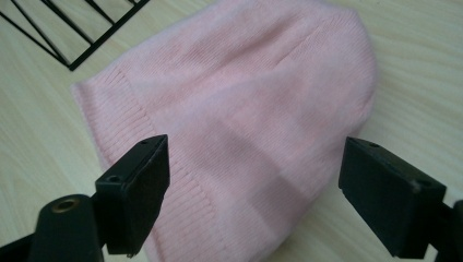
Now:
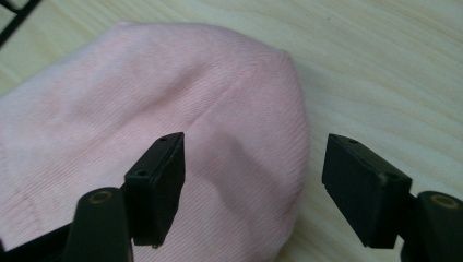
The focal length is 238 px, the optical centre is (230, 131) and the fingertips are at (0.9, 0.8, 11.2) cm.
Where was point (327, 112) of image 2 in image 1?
[383, 66]
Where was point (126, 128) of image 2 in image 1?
[224, 68]
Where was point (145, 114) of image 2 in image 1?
[243, 56]
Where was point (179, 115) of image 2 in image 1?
[269, 57]
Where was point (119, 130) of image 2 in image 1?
[219, 69]
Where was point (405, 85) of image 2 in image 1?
[447, 46]
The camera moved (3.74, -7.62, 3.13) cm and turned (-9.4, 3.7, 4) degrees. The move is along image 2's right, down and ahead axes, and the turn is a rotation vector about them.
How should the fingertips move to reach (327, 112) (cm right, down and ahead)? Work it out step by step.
Same point in image 1: (383, 66)
Lens distortion: small
Without the rotation = (383, 66) rotated by (9.4, -3.7, -4) degrees = (365, 15)
Shift in y = 15 − 112 = -97 px
Pixels from centre = 15 − 131 = -116 px
Depth = (focal length × move down − pixels from centre × move ahead) ÷ shift = (238 × (-7.62) − (-116) × 3.13) ÷ (-97) = (-1813.56 − (-363.08)) ÷ (-97) = -1450.48 ÷ (-97) = 15.0 cm
Right of the camera = (x − centre x) × depth ÷ focal length = (327 − 230) × 15.0 ÷ 238 = 6.1 cm
Down from the camera = (y − centre y) × depth ÷ focal length = (112 − 131) × 15.0 ÷ 238 = -1.2 cm
Offset = (right, down, depth) − fingertips = (6.1, -1.2, 15.0) − (0.9, 0.8, 11.2) = (5.2, -2.0, 3.8) cm
Would the fingertips close on that exact spot? no
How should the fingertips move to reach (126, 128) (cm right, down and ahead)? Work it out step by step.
Same point in image 1: (224, 68)
Lens distortion: small
Without the rotation = (224, 68) rotated by (9.4, -3.7, -4) degrees = (202, 25)
Shift in y = 25 − 128 = -103 px
Pixels from centre = 25 − 131 = -106 px
Depth = (focal length × move down − pixels from centre × move ahead) ÷ shift = (238 × (-7.62) − (-106) × 3.13) ÷ (-103) = (-1813.56 − (-331.78)) ÷ (-103) = -1481.78 ÷ (-103) = 14.4 cm
Right of the camera = (x − centre x) × depth ÷ focal length = (126 − 230) × 14.4 ÷ 238 = -6.3 cm
Down from the camera = (y − centre y) × depth ÷ focal length = (128 − 131) × 14.4 ÷ 238 = -0.2 cm
Offset = (right, down, depth) − fingertips = (-6.3, -0.2, 14.4) − (0.9, 0.8, 11.2) = (-7.2, -1.0, 3.2) cm
Would the fingertips close on that exact spot? no
